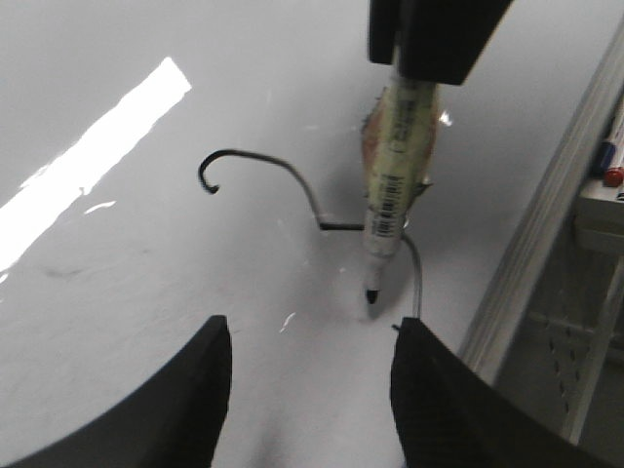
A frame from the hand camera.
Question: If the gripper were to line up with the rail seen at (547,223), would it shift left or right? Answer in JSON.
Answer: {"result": "right"}

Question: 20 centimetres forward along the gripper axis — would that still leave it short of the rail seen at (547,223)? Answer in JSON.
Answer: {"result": false}

